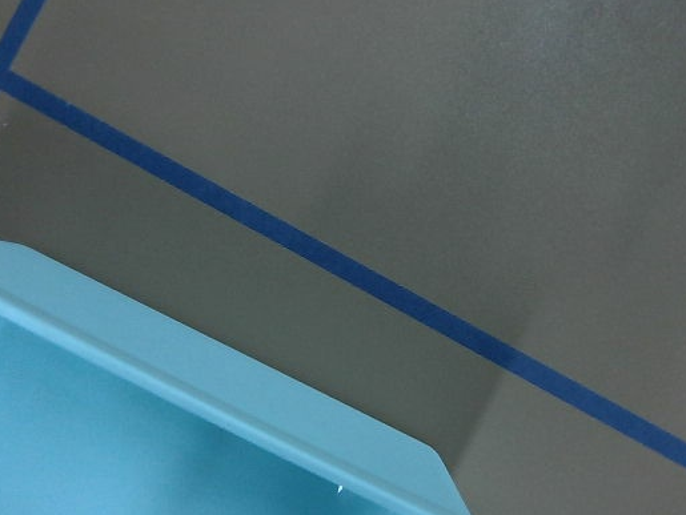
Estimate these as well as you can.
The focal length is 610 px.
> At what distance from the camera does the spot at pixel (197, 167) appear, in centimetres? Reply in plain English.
28.3 cm.
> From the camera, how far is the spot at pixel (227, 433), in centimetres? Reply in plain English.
It's 27.8 cm away.
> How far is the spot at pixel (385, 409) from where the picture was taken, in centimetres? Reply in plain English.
The spot at pixel (385, 409) sits about 27.4 cm away.
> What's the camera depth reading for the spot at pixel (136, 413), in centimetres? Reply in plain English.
It's roughly 28.2 cm from the lens.
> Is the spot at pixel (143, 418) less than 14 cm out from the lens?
No.
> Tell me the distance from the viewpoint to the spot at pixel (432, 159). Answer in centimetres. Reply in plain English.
It's about 27.3 cm away.
